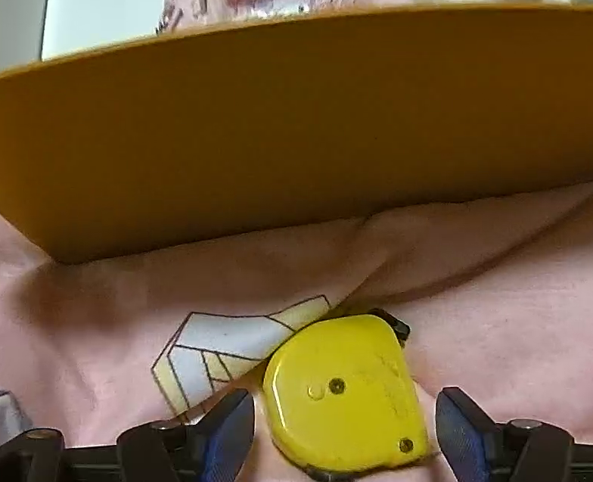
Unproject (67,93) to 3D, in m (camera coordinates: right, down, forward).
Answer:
(-0.051, -0.033, 0.115)

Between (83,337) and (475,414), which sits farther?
(83,337)

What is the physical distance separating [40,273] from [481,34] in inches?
6.61

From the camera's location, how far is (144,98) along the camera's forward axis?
12.3cm

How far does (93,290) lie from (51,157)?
2.85 inches

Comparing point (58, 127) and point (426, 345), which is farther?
point (426, 345)

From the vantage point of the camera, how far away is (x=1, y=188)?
0.14 meters

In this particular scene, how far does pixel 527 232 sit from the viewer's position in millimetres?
211

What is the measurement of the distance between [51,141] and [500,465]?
0.412 ft

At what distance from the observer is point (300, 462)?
0.556 ft

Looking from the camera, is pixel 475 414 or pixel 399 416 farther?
pixel 399 416

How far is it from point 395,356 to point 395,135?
0.245 feet

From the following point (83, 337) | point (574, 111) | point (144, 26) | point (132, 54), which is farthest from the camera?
point (144, 26)

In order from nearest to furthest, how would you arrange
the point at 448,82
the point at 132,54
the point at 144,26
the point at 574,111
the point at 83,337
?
the point at 132,54 < the point at 448,82 < the point at 574,111 < the point at 83,337 < the point at 144,26

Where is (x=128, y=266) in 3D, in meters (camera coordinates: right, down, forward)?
(-0.062, 0.009, 0.201)

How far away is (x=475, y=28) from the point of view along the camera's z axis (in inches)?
4.60

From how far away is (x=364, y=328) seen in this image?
0.19 metres

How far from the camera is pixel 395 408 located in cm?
17.6

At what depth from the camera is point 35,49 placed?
0.21 meters

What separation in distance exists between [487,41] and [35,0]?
192mm

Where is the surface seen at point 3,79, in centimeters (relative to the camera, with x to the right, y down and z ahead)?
(-6.3, -3.5, 10.6)

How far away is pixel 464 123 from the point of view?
159 mm

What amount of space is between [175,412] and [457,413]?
9.6 cm
